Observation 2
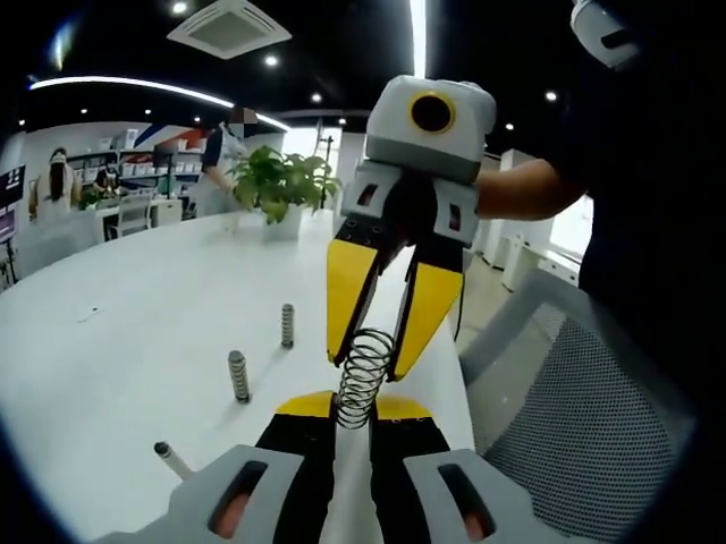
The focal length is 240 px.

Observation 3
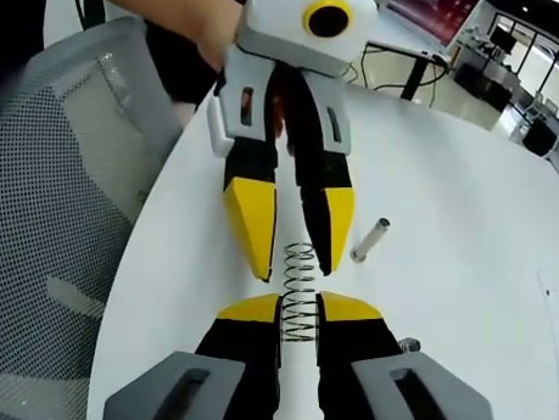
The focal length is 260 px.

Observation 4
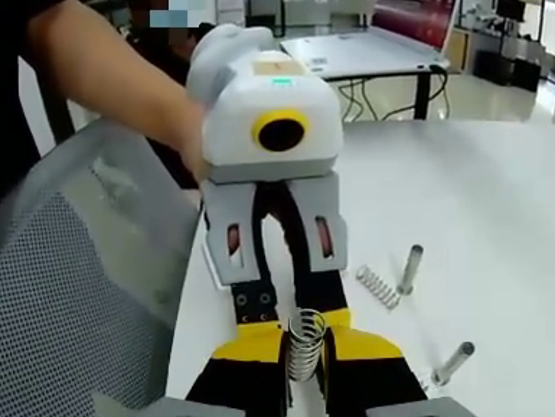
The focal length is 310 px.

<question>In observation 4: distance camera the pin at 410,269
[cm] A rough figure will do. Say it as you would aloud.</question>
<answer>twenty-five centimetres</answer>
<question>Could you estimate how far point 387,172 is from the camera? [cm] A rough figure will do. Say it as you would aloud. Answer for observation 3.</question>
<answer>thirty-three centimetres</answer>
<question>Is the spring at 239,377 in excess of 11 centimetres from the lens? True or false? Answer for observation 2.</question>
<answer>true</answer>
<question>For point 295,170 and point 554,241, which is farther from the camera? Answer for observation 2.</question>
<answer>point 554,241</answer>
